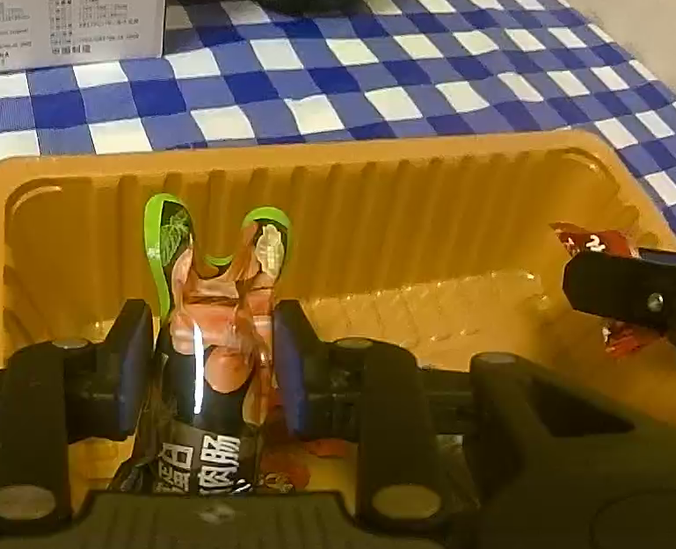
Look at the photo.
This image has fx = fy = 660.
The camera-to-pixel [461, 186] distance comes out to 27 centimeters.
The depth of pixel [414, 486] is 7 centimeters.
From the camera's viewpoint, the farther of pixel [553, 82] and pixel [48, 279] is pixel [553, 82].
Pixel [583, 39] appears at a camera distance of 51 centimeters.
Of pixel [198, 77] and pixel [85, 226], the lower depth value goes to pixel [85, 226].
